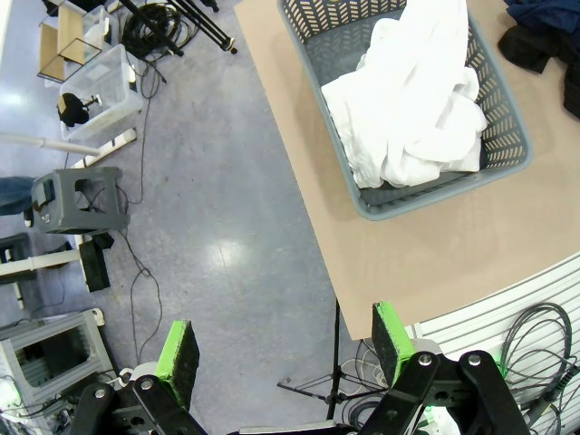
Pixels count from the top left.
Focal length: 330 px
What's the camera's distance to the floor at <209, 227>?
4.8 feet
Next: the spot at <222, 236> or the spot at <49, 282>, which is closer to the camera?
the spot at <222, 236>
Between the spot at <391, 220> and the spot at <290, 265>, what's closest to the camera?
the spot at <391, 220>
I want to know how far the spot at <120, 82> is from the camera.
5.1 feet
